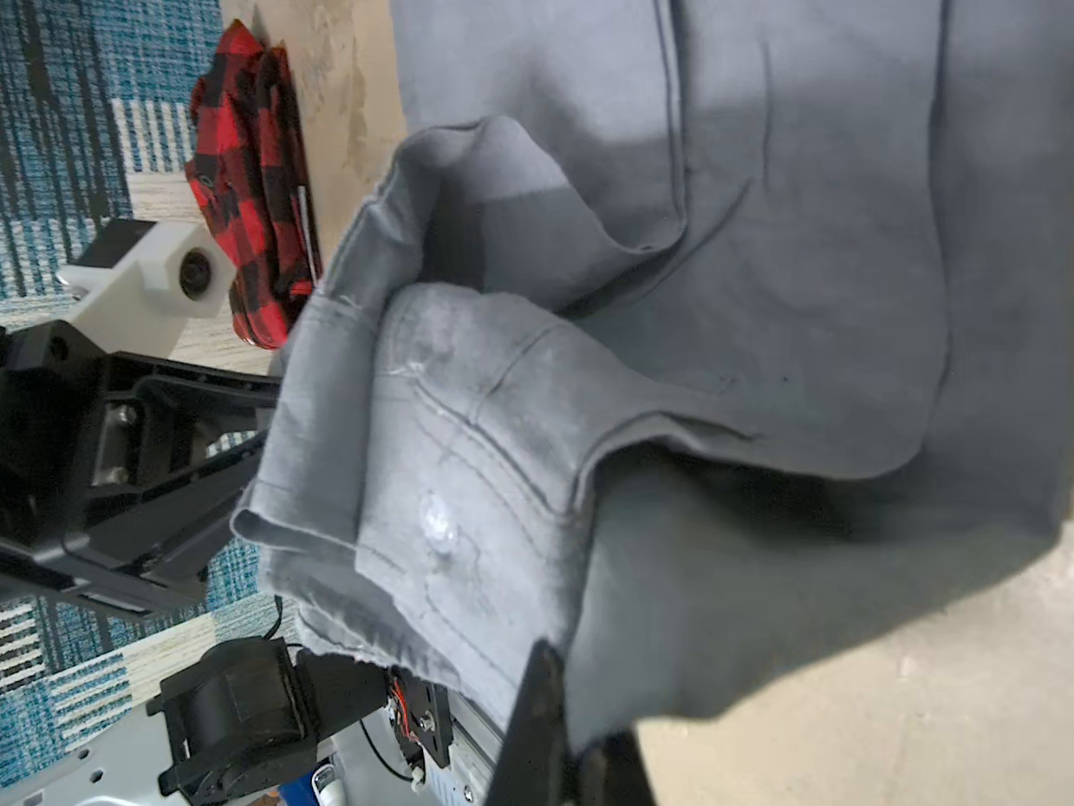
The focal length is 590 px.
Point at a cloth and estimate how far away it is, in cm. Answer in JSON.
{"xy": [740, 165], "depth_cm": 13.9}
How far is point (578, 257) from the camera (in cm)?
16.1
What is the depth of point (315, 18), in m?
0.379
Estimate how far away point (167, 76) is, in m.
0.628
